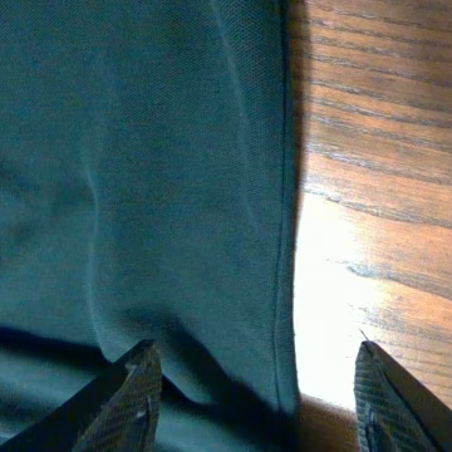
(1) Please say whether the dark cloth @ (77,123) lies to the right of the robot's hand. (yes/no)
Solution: No
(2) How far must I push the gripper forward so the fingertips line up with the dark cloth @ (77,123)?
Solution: 10.0 centimetres
